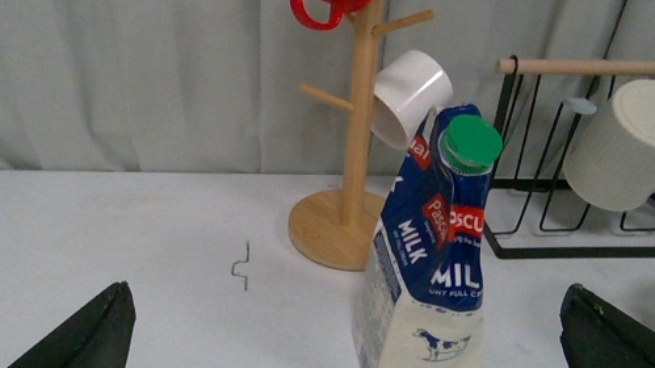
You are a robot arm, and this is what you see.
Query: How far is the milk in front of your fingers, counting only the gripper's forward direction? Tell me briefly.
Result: The milk: 16.7 centimeters.
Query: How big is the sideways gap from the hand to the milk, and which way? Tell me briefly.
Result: 7.4 centimeters right, roughly.
